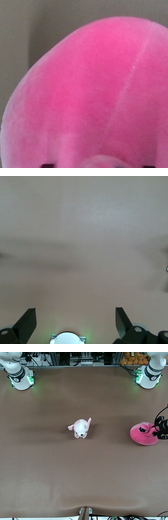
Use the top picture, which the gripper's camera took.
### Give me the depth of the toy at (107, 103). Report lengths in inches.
Its depth is about 6.6 inches.

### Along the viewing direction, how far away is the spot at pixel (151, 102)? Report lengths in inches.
The camera is 6.7 inches from the spot at pixel (151, 102).

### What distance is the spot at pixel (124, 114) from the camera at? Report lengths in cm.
That's 16.4 centimetres.

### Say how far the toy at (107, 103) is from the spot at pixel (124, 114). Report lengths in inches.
Straight line: 0.5 inches.

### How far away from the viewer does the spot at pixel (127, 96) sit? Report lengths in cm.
The spot at pixel (127, 96) sits about 16.8 centimetres away.

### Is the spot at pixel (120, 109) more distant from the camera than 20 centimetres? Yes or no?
no

